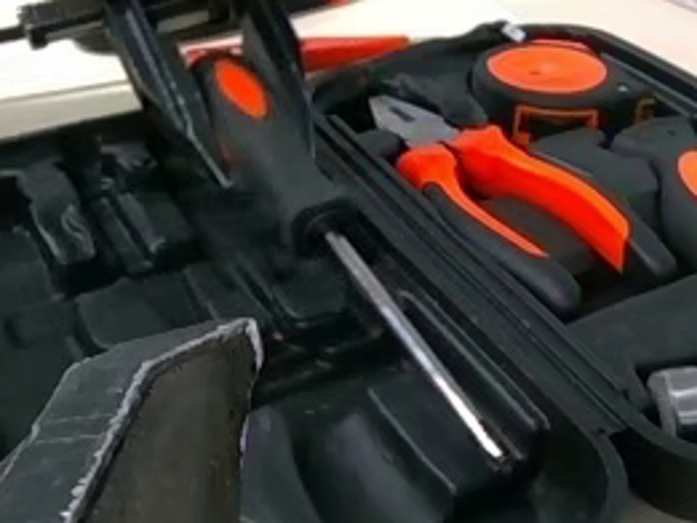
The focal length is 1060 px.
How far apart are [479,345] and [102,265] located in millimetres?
122

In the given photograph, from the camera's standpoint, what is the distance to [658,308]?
0.944 ft

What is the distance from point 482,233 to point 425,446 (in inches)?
3.16

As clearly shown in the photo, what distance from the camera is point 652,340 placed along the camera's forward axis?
0.278m

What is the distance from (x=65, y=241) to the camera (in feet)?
1.100

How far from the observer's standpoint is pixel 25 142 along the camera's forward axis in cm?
36.8

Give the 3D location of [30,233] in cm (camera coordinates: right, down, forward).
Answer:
(-10.0, -0.8, 35.9)

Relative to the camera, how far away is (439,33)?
542 mm

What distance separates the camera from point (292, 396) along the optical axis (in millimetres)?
279

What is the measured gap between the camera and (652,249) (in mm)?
306

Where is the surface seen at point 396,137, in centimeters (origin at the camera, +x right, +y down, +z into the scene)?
(1.7, -4.3, 37.3)

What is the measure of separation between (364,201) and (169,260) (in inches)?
2.48

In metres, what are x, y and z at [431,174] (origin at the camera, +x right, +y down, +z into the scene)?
(0.027, -0.028, 0.345)

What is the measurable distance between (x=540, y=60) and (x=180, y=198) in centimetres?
15.0

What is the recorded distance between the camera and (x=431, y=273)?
30.2cm

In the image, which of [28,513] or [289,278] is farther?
[289,278]

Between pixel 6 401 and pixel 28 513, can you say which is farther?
pixel 6 401

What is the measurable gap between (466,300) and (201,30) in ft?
0.492

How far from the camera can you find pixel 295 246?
12.42 inches

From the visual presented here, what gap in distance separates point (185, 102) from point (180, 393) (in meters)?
0.266
